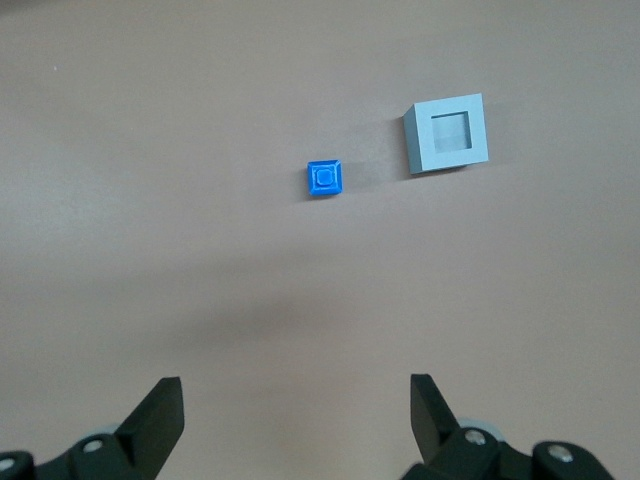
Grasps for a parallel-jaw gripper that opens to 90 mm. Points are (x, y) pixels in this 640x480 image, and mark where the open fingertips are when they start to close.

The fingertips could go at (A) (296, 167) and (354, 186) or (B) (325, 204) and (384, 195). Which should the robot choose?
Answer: A

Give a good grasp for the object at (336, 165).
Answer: [[302, 179], [348, 177]]

